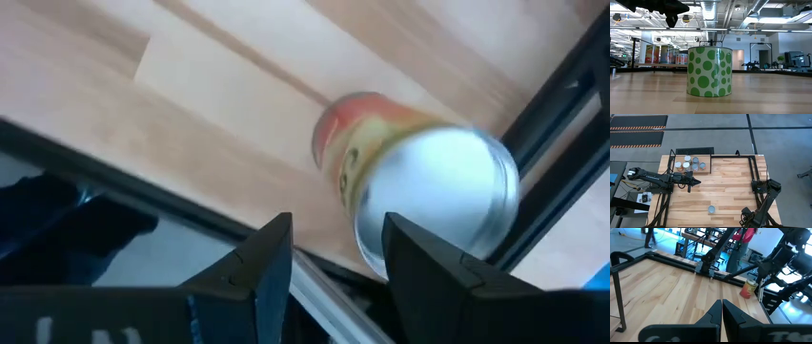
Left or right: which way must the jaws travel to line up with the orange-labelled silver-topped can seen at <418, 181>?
Right
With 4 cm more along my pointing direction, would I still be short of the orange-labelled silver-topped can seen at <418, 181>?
Nope
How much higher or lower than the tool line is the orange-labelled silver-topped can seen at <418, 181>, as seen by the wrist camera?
Up: 0.7 cm
